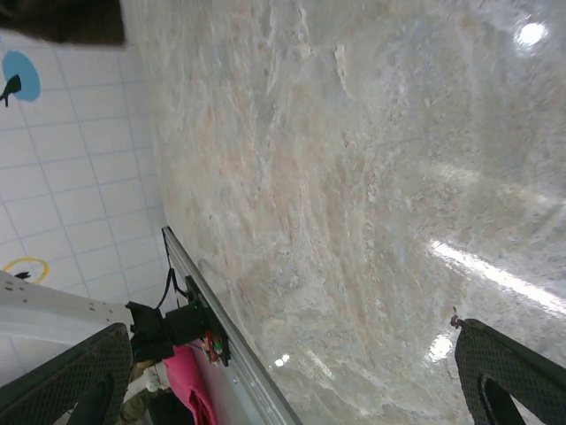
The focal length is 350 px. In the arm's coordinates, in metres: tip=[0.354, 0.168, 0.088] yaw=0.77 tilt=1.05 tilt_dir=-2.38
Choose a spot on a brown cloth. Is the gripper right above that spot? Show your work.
Brown cloth: at (87, 22)
Going straight down, the gripper lands at: (476, 259)
Offset right in the picture: about -0.221 m
Offset up in the picture: about 0.091 m
Picture right, in the arm's axes = (cos(yaw), sin(yaw)) = (cos(0.77), sin(0.77)) = (0.718, 0.696)
Picture up, in the arm's axes = (-sin(yaw), cos(yaw)) = (-0.696, 0.718)
Move = offset right * picture right + offset up * picture up = -0.221 * (0.718, 0.696) + 0.091 * (-0.696, 0.718) = (-0.222, -0.088) m
Target = tip + move = (0.354, 0.168) + (-0.222, -0.088) = (0.132, 0.080) m
Distance to move = sqrt((-0.222)^2 + (-0.088)^2) = 0.239 m
Lined up (within 0.02 m)? 0.239 >= 0.02, so no
